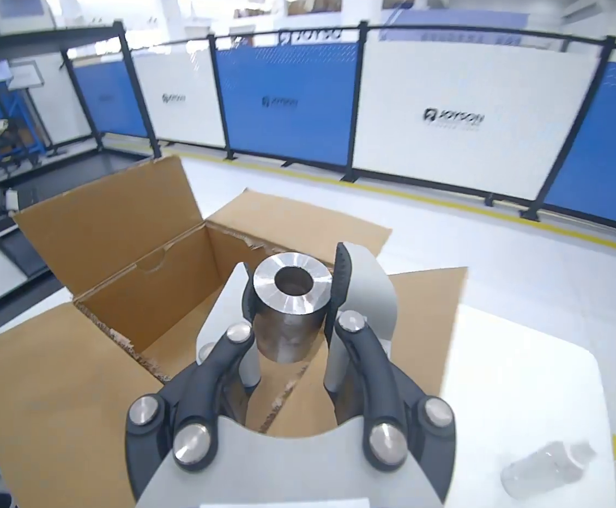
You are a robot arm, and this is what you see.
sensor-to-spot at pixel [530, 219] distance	187.1 centimeters
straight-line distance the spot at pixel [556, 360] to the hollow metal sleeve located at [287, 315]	52.3 centimeters
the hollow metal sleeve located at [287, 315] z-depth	10.4 centimeters
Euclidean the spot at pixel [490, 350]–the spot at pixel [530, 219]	200.3 centimeters
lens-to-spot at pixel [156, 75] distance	279.5 centimeters
